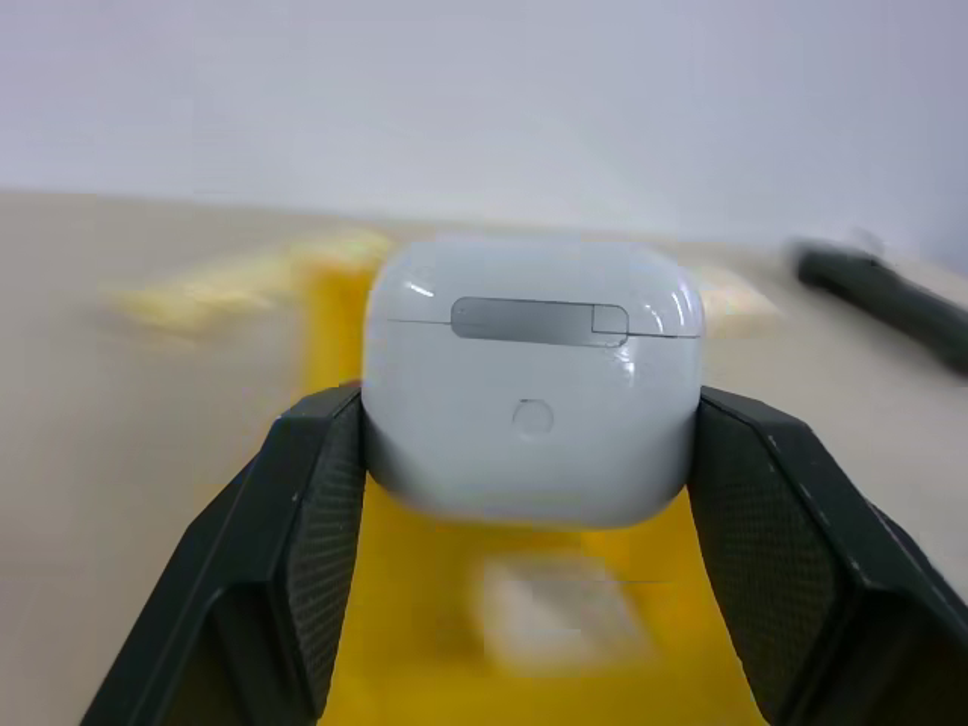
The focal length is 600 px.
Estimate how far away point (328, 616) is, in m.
0.07
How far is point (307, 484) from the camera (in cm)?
6.5
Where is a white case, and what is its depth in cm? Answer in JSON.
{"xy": [533, 369], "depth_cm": 8.6}
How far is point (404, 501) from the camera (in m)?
0.09
